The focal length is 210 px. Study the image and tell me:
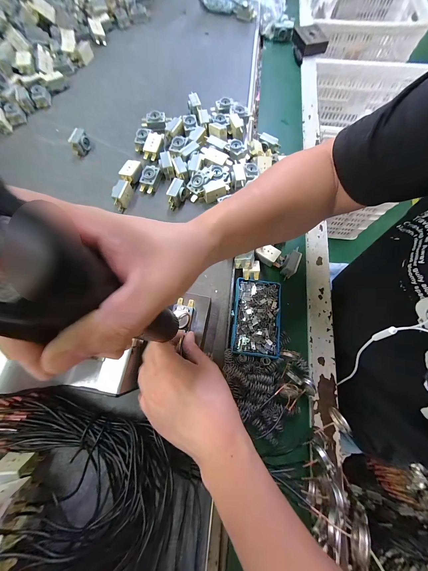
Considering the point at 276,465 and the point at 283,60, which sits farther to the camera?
the point at 283,60

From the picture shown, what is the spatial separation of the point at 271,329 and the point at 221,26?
2.484 ft

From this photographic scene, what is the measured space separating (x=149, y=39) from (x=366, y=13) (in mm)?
1336

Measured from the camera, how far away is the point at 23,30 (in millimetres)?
458

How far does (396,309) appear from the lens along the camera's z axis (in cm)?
29.2

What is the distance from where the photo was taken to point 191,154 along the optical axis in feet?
1.23

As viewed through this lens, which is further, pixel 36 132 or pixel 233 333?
pixel 36 132

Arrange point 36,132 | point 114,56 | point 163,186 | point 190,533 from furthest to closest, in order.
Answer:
point 114,56, point 36,132, point 163,186, point 190,533

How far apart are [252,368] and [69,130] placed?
1.869 feet

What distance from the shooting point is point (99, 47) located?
1.641ft

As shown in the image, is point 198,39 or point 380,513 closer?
point 198,39

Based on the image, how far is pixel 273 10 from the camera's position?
569 millimetres

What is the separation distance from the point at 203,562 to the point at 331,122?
1.32 metres

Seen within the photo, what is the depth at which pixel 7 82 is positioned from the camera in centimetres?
43.4

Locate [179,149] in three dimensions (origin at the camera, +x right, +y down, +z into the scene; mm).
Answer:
(-63, -251, 390)

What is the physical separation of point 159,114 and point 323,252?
1.340ft

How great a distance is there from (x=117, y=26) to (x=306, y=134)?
0.55 m

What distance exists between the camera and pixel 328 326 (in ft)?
1.09

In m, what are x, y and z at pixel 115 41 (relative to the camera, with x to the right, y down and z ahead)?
(-0.242, -0.598, 0.517)

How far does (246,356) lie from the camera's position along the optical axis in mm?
300

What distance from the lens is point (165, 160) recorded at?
1.219 ft

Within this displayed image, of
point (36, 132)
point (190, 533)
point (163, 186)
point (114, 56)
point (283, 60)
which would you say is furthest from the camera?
point (283, 60)

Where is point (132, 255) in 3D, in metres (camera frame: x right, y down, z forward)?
(-0.041, -0.015, 0.106)
